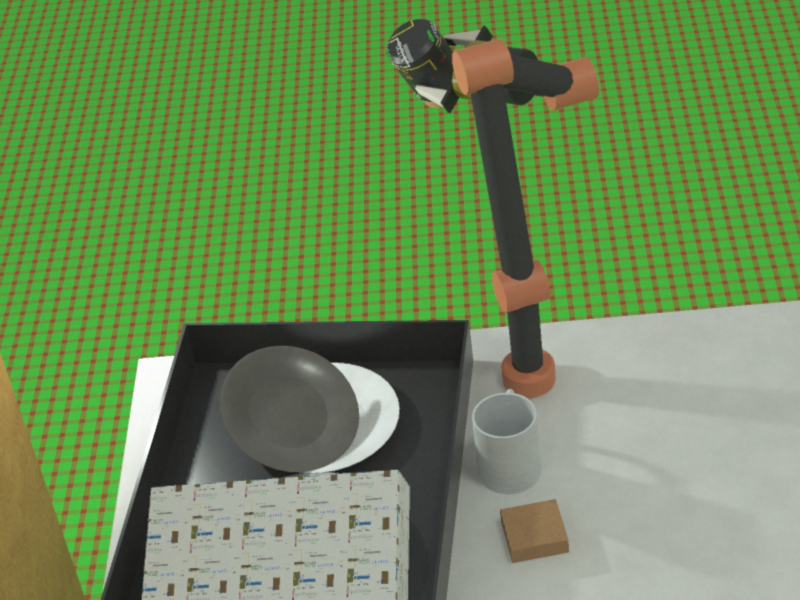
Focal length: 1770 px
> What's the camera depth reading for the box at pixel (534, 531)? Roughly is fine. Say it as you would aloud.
Seven feet
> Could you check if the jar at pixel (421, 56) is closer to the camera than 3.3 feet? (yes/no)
No
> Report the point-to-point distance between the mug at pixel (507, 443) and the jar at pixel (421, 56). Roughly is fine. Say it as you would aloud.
Two feet
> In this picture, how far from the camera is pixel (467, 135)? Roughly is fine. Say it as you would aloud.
Thirteen feet
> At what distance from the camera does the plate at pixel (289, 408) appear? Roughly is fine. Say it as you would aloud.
Eight feet
